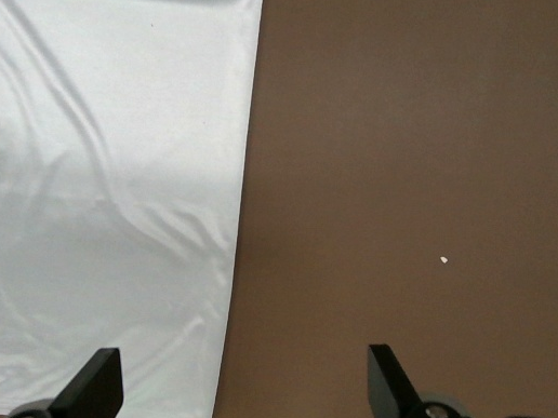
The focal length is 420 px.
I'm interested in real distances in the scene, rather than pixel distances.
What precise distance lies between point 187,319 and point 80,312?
0.548 feet

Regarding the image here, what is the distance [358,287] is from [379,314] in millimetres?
52

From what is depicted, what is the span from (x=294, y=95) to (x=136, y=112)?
0.223 m

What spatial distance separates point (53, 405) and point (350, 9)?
563 millimetres

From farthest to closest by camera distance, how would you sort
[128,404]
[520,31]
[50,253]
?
[128,404] → [50,253] → [520,31]

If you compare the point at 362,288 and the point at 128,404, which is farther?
the point at 128,404

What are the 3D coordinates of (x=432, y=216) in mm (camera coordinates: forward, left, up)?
(594, -216, -11)

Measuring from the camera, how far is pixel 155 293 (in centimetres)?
63.0

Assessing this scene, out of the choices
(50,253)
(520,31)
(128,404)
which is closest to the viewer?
(520,31)

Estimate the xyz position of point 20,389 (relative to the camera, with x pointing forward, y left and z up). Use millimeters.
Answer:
(666, 415, -289)

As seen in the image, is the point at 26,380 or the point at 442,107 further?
the point at 26,380

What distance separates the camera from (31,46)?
56.9cm

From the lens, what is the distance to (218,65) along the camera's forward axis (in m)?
0.568

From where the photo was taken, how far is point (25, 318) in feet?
2.117

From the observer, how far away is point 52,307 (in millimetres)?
641

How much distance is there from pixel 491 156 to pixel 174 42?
463 millimetres

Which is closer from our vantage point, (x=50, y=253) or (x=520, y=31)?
(x=520, y=31)

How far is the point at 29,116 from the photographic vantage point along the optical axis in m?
0.587

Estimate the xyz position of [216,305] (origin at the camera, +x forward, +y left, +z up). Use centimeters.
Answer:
(62.9, 9.3, -14.4)

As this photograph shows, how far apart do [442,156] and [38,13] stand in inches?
23.30

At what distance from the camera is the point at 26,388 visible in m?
0.665

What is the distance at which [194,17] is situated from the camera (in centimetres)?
55.8

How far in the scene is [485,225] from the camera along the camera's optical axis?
0.593 metres
